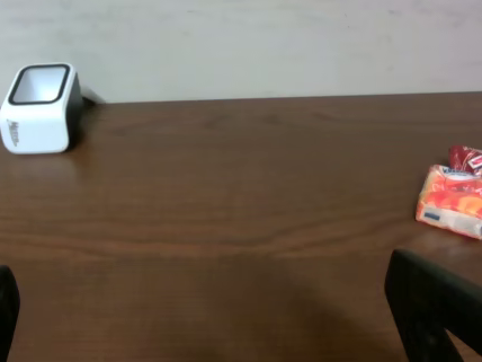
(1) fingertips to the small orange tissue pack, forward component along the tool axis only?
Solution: around 207 millimetres
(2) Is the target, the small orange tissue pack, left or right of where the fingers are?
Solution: right
